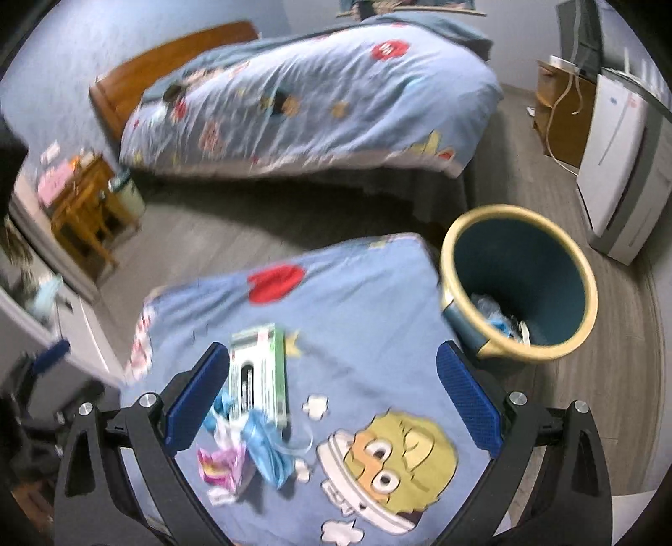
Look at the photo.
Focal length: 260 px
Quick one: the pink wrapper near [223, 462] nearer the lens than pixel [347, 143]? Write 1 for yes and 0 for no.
1
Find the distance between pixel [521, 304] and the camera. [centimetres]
43.1
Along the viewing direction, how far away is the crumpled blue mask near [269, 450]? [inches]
7.9
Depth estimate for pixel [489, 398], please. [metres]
0.065
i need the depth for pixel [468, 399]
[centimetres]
7.5
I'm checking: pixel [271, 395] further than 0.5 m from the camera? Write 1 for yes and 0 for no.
0
